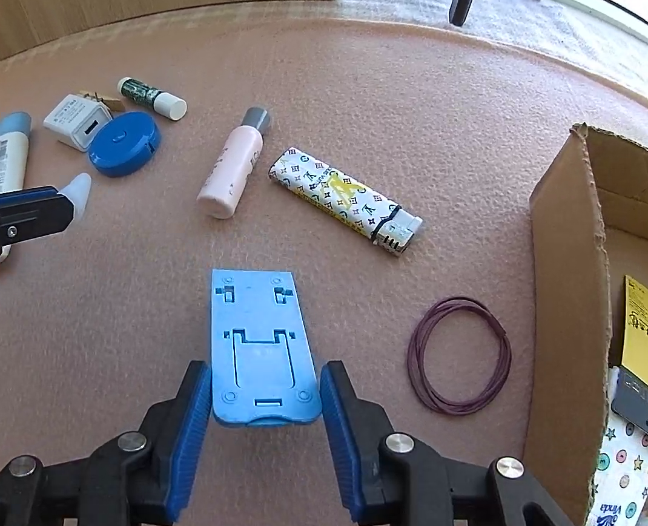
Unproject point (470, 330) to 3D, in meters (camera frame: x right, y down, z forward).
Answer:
(0.070, 0.031, 0.165)

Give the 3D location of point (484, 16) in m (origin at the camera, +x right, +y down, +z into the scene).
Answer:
(0.169, -0.241, 0.286)

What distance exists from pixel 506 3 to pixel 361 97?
0.878 feet

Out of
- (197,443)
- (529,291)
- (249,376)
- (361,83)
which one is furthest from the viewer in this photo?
(361,83)

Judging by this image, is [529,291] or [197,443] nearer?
[197,443]

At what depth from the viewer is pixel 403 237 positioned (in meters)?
0.17

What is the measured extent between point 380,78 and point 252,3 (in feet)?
0.57

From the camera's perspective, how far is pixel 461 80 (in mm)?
235

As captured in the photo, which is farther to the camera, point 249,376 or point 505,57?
point 505,57

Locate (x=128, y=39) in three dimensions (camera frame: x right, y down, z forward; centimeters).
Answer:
(-18.5, -23.0, 28.7)

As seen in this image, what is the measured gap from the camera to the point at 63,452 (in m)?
0.14

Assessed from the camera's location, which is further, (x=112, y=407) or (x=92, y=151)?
(x=92, y=151)

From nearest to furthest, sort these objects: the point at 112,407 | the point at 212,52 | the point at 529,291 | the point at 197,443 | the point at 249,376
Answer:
the point at 197,443 < the point at 249,376 < the point at 112,407 < the point at 529,291 < the point at 212,52

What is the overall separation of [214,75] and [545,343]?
0.883 ft

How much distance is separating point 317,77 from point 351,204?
116mm

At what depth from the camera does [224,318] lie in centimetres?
13.4

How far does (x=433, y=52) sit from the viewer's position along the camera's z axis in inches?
9.83

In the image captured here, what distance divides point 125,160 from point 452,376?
21.6 cm

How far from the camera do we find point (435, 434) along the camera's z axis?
14.7 centimetres

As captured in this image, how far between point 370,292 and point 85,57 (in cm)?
36.0

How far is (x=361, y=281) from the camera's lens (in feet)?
0.58

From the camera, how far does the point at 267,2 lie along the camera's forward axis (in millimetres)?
296

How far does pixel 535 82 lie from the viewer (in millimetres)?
239
